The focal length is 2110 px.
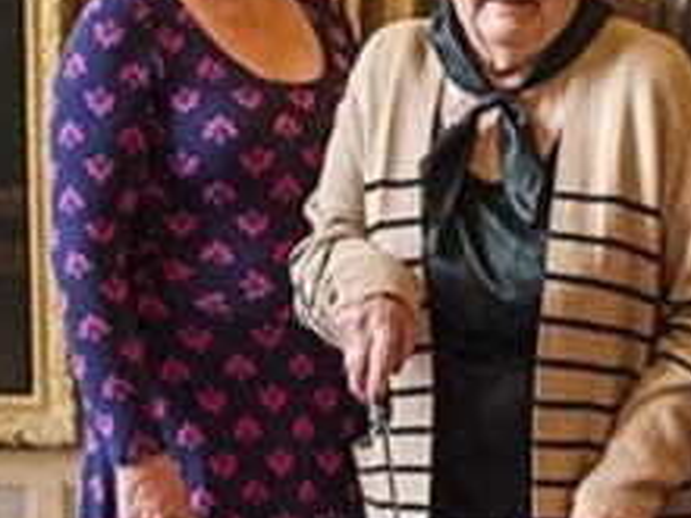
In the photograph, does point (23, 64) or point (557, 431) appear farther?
point (23, 64)

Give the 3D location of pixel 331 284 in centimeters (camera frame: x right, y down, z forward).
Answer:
(-2, 3, 232)

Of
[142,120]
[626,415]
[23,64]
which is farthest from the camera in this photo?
[23,64]

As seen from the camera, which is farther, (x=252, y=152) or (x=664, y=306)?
(x=252, y=152)

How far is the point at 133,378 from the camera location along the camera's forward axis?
2.83 meters

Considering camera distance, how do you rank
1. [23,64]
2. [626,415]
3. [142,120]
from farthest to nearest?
[23,64] → [142,120] → [626,415]

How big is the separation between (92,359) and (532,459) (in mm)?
717

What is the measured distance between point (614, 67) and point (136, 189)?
0.75 meters

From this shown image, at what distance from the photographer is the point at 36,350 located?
4326 mm

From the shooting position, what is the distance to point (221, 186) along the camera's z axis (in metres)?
2.84

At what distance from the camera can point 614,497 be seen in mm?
2231

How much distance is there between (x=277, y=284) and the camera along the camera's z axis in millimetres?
2850

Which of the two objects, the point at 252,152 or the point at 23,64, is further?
the point at 23,64

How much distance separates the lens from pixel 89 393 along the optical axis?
2.86 meters

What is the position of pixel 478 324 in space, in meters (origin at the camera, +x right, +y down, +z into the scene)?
(0.15, 0.07, 2.37)

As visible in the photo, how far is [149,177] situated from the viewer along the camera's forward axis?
284 centimetres

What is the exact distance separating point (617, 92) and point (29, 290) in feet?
7.26

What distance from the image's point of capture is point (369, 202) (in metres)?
2.40

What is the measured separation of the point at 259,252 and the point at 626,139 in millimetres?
681

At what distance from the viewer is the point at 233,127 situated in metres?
2.83

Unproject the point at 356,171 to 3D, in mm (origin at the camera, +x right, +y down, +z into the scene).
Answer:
(13, -101, 2420)

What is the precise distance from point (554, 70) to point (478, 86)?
0.09 metres

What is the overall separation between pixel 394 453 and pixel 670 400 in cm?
33
